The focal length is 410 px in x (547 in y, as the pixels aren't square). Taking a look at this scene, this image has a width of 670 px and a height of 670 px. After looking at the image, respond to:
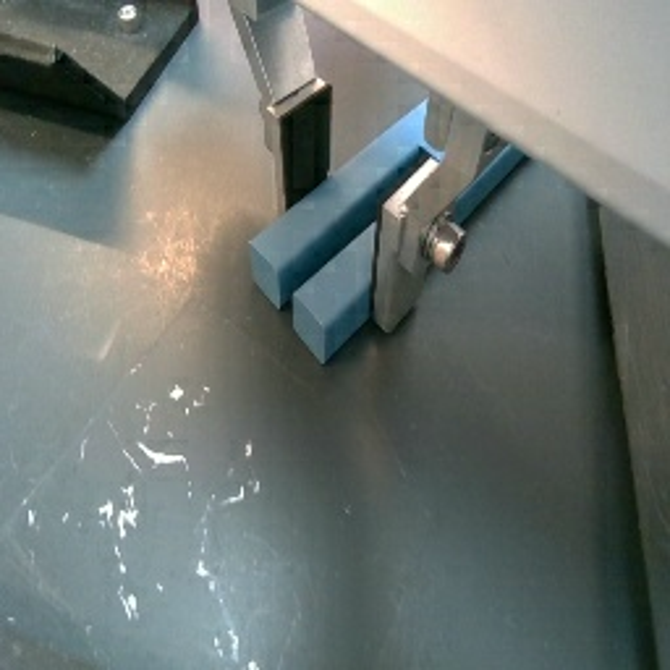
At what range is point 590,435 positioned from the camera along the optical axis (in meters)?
0.13

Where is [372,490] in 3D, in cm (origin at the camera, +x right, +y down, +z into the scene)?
(1.3, 3.3, 11.6)

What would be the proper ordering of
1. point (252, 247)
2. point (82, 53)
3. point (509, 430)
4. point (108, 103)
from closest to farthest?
point (509, 430) < point (252, 247) < point (108, 103) < point (82, 53)

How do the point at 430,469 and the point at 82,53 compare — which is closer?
the point at 430,469

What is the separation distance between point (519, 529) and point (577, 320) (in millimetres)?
66

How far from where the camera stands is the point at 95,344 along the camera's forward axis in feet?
0.44

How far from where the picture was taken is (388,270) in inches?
5.05

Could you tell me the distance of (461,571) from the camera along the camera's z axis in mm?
108

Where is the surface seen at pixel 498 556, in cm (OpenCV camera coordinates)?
(4.6, 4.5, 11.0)

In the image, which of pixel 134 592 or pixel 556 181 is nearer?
pixel 134 592

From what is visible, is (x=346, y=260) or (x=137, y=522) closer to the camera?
(x=137, y=522)

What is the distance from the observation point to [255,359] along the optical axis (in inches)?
5.25

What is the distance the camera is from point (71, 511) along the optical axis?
11.0 cm

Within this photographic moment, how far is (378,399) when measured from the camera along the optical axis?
0.13m

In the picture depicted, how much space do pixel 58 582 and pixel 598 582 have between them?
0.461 feet

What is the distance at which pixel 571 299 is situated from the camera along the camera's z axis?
0.491ft

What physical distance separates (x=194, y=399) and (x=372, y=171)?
0.10 meters

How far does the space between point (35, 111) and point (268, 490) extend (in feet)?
0.58

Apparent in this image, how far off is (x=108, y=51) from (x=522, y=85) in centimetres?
20.7

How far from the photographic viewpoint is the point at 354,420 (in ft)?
0.41

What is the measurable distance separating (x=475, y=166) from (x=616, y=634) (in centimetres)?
9.6

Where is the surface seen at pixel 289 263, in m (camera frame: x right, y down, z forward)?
(-0.013, -0.019, 0.144)

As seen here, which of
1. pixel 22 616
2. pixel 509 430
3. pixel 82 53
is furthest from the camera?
pixel 82 53
